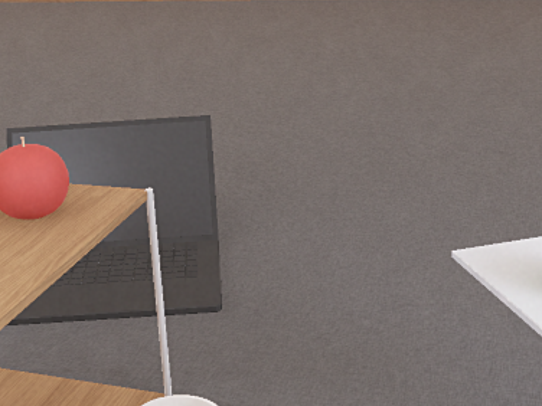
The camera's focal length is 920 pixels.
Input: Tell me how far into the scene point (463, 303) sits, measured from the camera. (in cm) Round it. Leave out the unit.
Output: 126
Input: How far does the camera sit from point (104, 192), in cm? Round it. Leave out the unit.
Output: 97
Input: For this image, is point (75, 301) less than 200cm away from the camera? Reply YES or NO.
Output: YES
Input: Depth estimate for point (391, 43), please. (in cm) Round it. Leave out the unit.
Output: 279
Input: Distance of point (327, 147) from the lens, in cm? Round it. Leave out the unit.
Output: 190
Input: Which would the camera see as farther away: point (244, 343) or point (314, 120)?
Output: point (314, 120)
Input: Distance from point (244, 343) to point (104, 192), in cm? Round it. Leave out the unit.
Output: 32
